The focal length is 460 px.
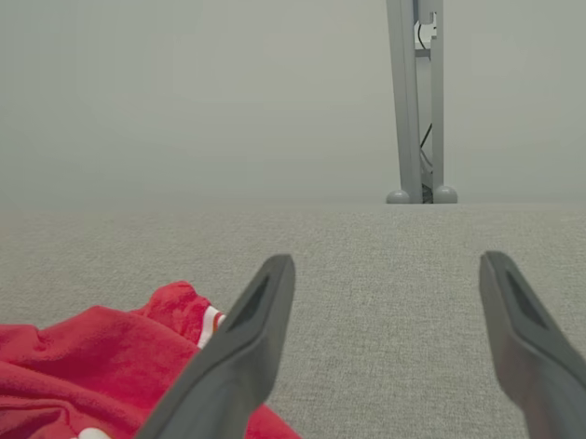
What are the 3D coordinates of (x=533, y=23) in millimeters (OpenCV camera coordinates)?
(317, -262, 554)

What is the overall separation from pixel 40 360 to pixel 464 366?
0.657 ft

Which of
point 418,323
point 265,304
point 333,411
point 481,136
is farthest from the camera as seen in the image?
point 481,136

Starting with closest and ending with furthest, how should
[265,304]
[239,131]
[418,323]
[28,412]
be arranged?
[265,304], [28,412], [418,323], [239,131]

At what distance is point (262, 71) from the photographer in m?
0.688

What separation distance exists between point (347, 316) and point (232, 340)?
0.734ft

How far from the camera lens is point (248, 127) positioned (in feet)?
2.432

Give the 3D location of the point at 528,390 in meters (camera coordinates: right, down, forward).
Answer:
(0.039, 0.029, 0.074)

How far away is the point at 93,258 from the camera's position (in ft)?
1.432

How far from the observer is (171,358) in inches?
8.81

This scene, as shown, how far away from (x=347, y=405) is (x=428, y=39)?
53.1cm

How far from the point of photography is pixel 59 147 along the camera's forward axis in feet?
2.755

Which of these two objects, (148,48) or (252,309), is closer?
(252,309)

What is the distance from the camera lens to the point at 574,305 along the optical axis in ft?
0.888

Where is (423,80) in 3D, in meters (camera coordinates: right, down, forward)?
(0.189, -0.205, 0.646)

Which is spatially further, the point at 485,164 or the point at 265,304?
the point at 485,164

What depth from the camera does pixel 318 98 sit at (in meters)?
0.689

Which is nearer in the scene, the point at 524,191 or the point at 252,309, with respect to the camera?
the point at 252,309

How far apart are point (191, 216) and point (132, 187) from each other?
1.317 ft

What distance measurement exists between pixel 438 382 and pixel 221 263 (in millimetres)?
203

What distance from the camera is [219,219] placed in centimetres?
47.2

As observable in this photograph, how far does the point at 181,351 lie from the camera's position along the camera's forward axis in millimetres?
226

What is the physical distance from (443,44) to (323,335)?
1.597ft
